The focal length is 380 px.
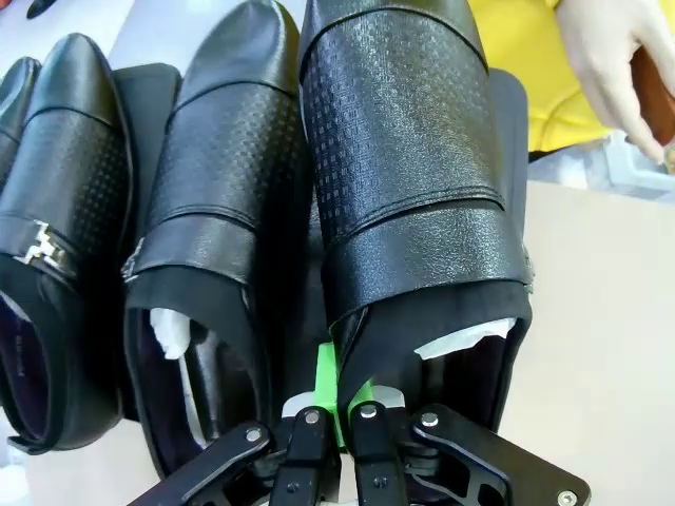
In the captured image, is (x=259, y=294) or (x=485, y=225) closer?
(x=485, y=225)

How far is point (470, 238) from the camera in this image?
0.344 feet

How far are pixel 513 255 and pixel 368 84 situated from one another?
0.072 metres

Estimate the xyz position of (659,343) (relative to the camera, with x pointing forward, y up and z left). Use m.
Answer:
(0.288, -0.087, -0.331)

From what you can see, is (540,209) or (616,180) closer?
(540,209)

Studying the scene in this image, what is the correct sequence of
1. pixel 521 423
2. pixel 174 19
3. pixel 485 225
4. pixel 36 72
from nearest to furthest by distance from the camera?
pixel 485 225 → pixel 36 72 → pixel 521 423 → pixel 174 19

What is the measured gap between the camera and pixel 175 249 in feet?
0.448

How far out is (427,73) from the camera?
0.117 meters

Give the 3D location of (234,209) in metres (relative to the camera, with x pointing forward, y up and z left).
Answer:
(0.149, 0.020, 0.042)

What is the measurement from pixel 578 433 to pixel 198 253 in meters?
0.353

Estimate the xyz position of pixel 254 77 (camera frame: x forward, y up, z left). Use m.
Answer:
(0.168, 0.088, 0.040)

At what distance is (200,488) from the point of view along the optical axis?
0.078 m

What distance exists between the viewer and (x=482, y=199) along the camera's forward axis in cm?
11.0

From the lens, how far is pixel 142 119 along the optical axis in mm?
220

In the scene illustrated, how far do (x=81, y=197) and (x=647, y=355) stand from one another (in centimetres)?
48.4

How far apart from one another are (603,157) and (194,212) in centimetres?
150.4

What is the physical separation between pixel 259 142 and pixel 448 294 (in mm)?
106

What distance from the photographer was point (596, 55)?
195mm

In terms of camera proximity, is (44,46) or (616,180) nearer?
(616,180)

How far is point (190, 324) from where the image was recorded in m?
0.185

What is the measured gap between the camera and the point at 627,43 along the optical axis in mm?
172

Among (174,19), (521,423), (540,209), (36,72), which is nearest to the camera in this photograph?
(36,72)

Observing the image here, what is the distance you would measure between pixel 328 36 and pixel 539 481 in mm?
153
